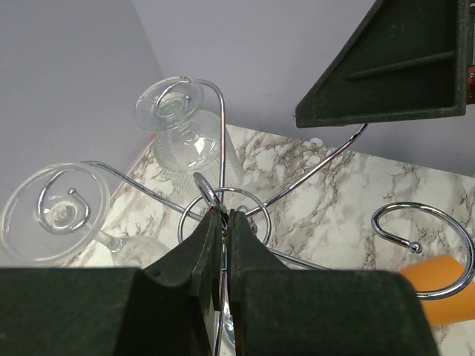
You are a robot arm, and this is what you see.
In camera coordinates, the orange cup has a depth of 367 mm.
